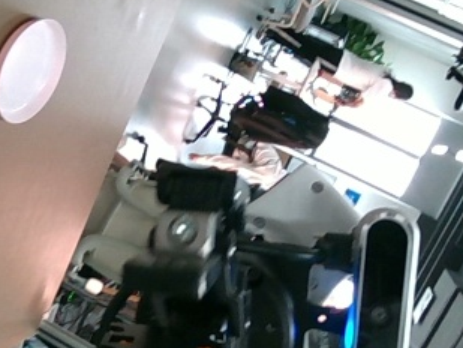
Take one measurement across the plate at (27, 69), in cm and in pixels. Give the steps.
True span ~ 17.8 cm
Edge pixels: (10, 122), (44, 19)
Apparent span = sqrt((44 - 10)**2 + (122 - 19)**2) = 108 px
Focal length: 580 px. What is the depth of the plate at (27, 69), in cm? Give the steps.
Distance = focal length * true span / apparent span = 580 * 17.8 / 108 = 95.6 cm
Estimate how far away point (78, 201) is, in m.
1.47
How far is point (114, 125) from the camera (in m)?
1.47
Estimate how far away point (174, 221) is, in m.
0.22
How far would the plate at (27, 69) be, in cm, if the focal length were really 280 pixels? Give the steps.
Distance = focal length * true span / apparent span = 280 * 17.8 / 108 = 46.1 cm
